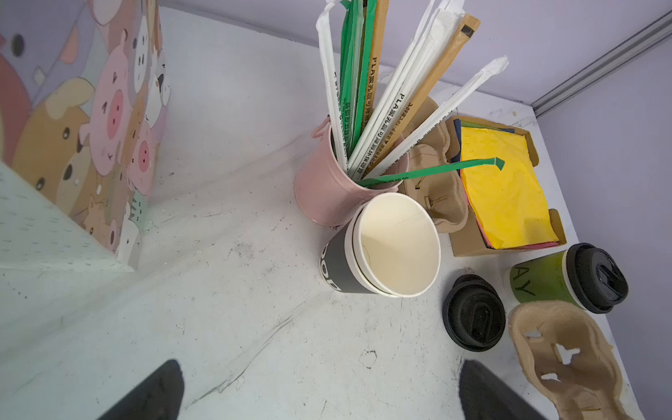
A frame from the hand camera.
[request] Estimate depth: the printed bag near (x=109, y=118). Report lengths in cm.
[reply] The depth is 16 centimetres.
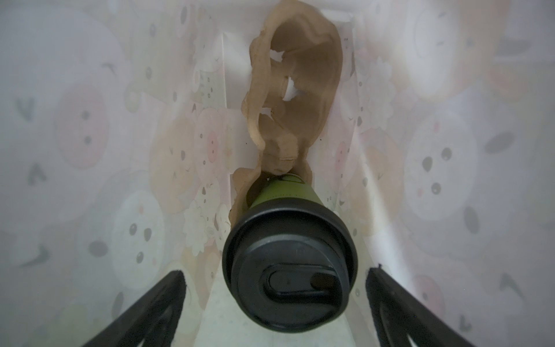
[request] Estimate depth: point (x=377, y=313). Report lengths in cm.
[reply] The depth is 9 centimetres.
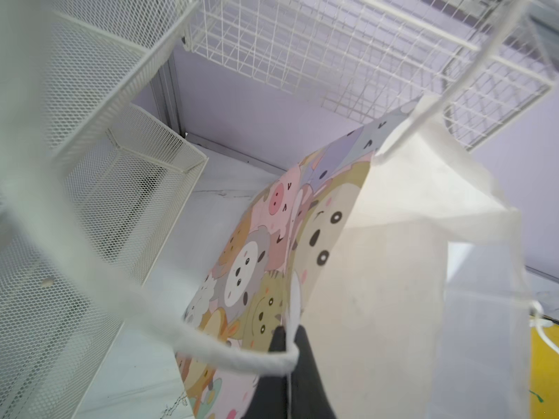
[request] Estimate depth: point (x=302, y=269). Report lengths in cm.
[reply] The depth is 10 centimetres.
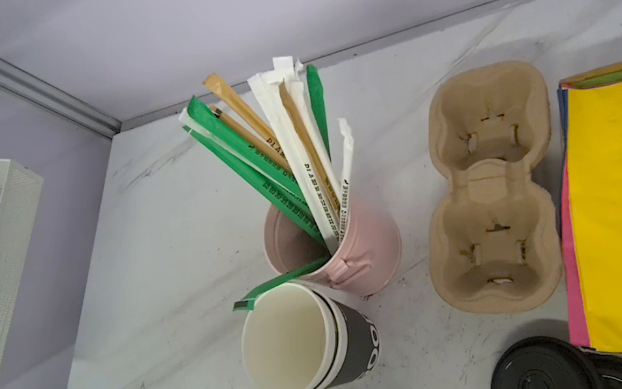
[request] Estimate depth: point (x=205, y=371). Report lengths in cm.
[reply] The depth is 56 centimetres.
